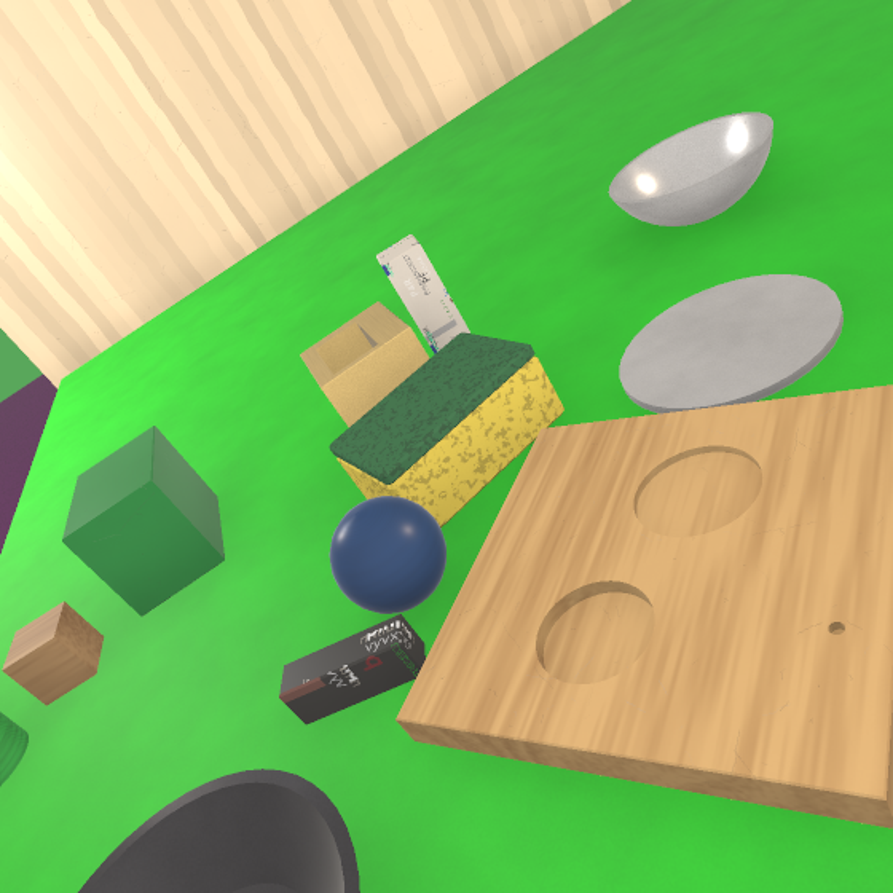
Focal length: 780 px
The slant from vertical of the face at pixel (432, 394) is 90 degrees.
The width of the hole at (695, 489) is 0.043 m.
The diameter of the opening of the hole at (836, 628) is 0.004 m.
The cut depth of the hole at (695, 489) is 0.003 m.
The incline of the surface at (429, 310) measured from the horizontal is 90 degrees.
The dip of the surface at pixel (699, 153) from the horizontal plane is 57 degrees.
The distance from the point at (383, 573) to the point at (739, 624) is 0.123 m.
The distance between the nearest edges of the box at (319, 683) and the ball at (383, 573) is 0.008 m.
